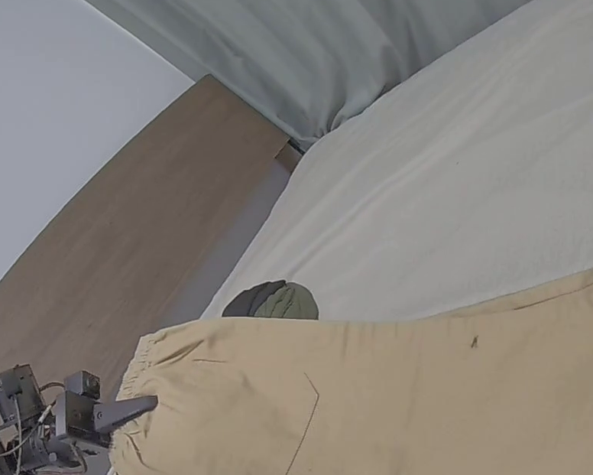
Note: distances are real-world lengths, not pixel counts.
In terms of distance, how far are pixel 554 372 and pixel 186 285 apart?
1.027m

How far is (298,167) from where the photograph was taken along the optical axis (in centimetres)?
144.4

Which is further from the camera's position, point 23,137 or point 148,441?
point 23,137

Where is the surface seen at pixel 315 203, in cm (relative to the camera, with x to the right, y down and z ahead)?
(4.5, -8.0, 93.8)

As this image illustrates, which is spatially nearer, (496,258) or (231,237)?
(496,258)

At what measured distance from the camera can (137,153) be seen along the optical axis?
3.933ft

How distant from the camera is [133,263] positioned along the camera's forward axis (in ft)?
3.437

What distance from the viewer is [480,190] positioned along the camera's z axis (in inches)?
17.93

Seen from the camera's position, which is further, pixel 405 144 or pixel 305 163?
pixel 305 163

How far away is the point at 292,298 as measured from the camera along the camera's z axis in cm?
58.4

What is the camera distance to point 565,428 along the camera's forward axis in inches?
7.05

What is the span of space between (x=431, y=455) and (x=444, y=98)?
29.92 inches

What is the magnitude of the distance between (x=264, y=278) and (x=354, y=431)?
561 mm

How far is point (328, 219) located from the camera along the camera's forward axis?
2.565 ft

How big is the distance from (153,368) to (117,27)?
4.833 ft

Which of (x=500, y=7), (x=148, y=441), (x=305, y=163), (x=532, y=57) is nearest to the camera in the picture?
(x=148, y=441)

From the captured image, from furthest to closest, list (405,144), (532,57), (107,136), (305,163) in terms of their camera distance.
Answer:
(305,163) → (107,136) → (405,144) → (532,57)

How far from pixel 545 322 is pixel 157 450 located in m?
0.335

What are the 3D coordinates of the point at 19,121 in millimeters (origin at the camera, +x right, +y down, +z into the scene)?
(-821, -395, 1066)

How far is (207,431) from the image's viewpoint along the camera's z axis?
12.23 inches

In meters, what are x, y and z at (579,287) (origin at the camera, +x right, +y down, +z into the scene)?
(0.195, 0.024, 0.240)

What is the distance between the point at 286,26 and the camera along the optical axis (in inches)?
49.64

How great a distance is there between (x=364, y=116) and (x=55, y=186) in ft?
3.080
